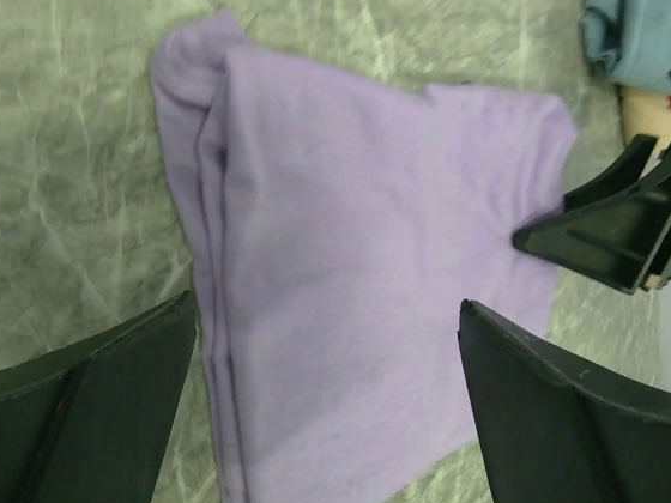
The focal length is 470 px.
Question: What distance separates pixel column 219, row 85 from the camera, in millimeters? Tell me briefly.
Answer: Along the camera's viewing axis, pixel column 219, row 85 is 187 mm out.

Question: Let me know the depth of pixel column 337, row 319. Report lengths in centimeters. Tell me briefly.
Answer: Pixel column 337, row 319 is at a depth of 22.3 cm.

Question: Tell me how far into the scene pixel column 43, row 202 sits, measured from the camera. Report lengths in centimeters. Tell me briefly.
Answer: Measured from the camera, pixel column 43, row 202 is 16.2 cm away.

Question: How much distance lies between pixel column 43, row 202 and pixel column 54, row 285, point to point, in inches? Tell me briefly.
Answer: The estimated distance from pixel column 54, row 285 to pixel column 43, row 202 is 1.1 in.

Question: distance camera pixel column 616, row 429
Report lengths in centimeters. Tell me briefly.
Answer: Pixel column 616, row 429 lies at roughly 6.2 cm from the camera.

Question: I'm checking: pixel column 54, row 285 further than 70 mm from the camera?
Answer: Yep.

